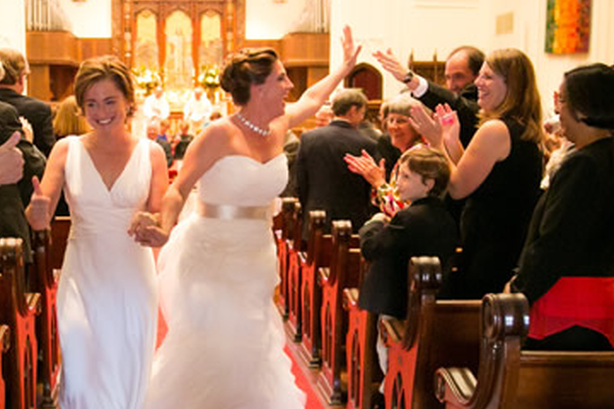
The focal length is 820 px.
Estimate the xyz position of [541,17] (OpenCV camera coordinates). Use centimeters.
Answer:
(404, -323, 1433)

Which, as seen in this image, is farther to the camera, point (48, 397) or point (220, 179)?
point (48, 397)

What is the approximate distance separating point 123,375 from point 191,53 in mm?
17294

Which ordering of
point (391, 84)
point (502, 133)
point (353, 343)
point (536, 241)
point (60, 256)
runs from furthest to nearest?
point (391, 84), point (60, 256), point (353, 343), point (502, 133), point (536, 241)

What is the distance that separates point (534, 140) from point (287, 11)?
58.5ft

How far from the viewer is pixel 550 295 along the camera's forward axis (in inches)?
103

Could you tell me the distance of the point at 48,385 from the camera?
440cm

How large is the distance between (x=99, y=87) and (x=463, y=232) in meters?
1.61

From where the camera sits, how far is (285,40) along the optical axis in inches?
748

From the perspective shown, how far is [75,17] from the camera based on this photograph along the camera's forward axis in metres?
19.8

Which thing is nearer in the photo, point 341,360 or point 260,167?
point 260,167

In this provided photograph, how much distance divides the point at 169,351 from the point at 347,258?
1.25m

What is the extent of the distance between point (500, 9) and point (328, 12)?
4.43 m

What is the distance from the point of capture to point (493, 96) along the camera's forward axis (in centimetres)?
333

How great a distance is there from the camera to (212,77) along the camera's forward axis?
16.2m

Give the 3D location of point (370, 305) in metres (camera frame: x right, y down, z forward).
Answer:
(0.27, 0.44, 3.57)

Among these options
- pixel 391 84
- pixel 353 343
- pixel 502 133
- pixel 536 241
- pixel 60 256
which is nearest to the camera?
pixel 536 241

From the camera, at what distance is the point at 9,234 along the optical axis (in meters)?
4.17

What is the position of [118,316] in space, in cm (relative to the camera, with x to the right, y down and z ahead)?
(-76, 45, 325)

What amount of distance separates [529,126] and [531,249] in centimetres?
81

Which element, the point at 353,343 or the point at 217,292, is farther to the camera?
the point at 353,343

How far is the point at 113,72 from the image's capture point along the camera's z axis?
320 centimetres

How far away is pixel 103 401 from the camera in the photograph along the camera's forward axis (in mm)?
3215
